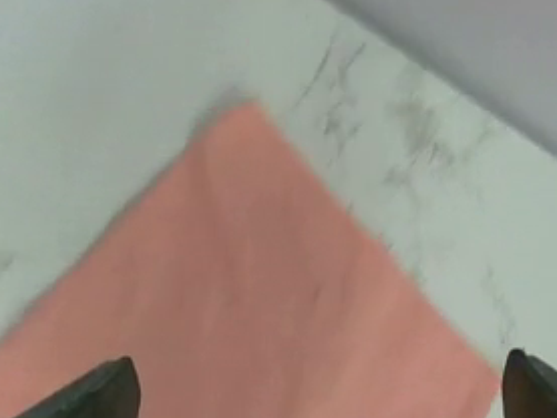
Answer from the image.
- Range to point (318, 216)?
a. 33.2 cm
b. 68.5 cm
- a
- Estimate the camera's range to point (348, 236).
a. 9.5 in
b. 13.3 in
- b
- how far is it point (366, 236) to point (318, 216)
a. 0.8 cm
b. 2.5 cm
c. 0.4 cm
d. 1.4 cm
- b
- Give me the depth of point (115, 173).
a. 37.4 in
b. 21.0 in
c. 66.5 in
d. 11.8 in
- d
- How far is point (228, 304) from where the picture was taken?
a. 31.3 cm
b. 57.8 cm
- a
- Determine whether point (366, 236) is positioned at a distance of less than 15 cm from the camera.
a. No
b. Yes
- a
